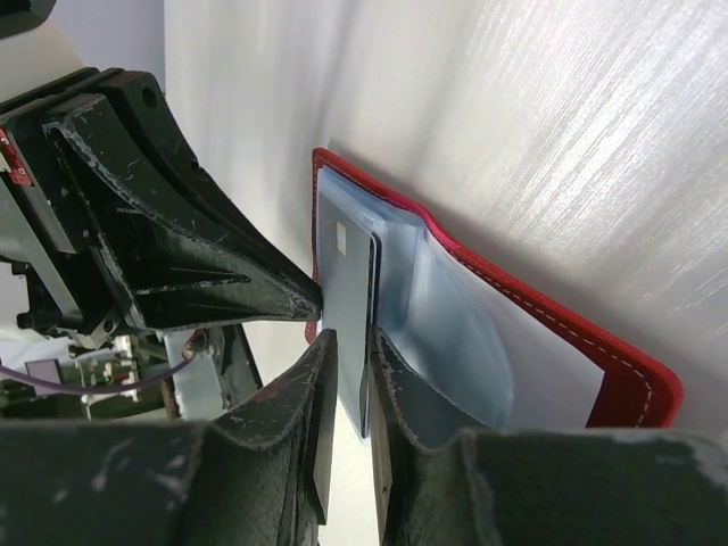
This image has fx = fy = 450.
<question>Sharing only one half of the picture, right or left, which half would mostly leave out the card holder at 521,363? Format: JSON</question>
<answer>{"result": "left"}</answer>
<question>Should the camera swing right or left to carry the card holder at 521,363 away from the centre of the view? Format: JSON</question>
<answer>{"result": "left"}</answer>
